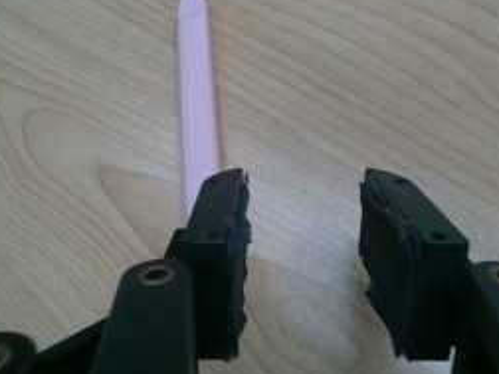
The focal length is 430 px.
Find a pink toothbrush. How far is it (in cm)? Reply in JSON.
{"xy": [200, 155], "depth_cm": 14.4}
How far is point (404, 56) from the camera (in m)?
0.155
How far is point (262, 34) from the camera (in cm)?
16.9
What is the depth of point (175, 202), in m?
0.139
